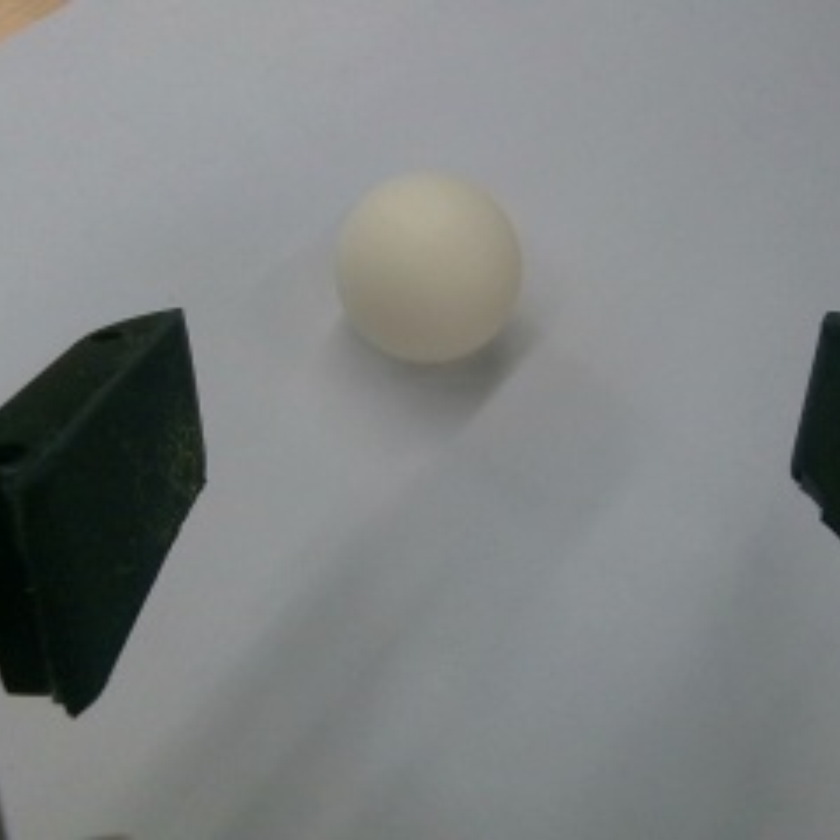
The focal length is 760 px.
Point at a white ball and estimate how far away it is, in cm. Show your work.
Pixel: (428, 239)
Endpoints: (428, 173), (428, 362)
Apparent size = 362 − 173 = 189 px
Physical size ≈ 3.8 cm
Depth = focal length × physical size / apparent size = 760 × 3.8 / 189 = 15.3 cm
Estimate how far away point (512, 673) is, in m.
0.146
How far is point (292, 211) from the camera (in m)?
0.193
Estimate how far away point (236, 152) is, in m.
0.201
